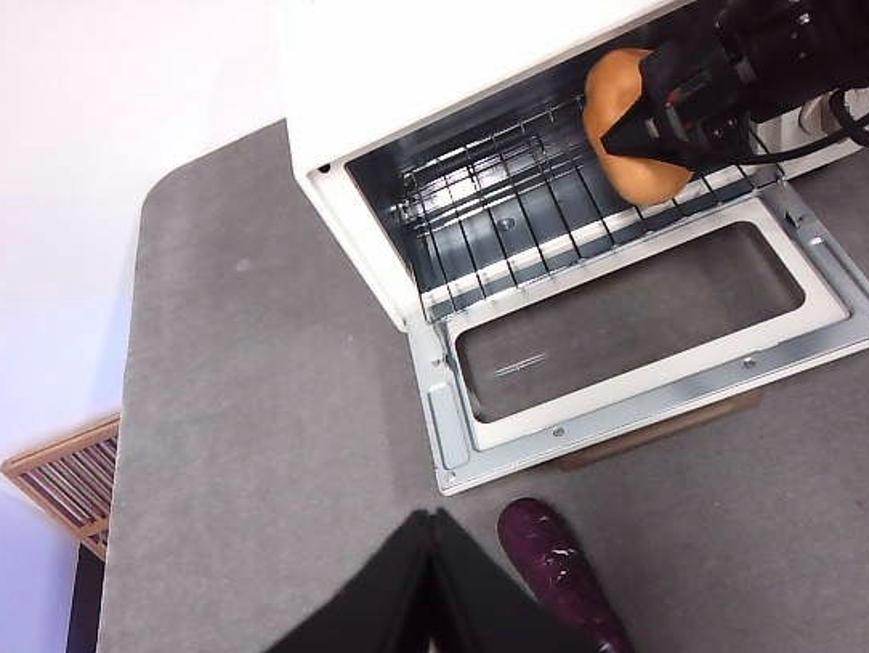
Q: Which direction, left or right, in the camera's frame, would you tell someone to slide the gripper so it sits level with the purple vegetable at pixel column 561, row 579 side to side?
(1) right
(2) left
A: 1
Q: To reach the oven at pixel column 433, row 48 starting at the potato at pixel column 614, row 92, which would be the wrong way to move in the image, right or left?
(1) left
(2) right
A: 2
